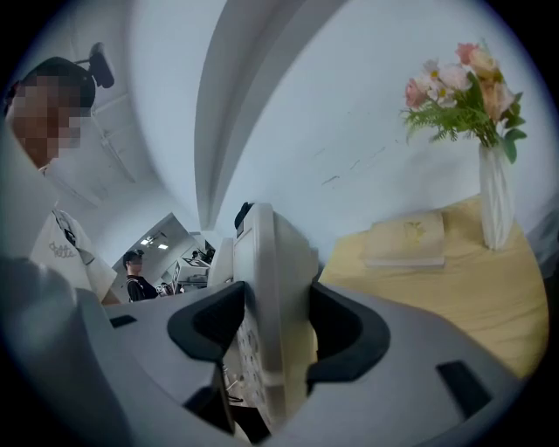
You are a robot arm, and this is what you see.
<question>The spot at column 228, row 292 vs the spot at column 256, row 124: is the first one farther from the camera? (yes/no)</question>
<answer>No</answer>
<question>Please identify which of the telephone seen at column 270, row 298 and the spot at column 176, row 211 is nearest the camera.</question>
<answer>The telephone seen at column 270, row 298</answer>
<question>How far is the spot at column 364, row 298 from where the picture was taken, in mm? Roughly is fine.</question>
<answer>Approx. 60mm</answer>
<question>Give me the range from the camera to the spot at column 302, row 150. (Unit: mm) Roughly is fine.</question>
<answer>Approx. 420mm</answer>
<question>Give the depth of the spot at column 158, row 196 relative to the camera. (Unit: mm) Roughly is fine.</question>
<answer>Approx. 2109mm</answer>
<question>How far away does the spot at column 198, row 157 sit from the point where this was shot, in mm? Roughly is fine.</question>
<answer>Approx. 599mm</answer>
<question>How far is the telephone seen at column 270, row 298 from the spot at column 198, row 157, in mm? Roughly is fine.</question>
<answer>Approx. 774mm</answer>
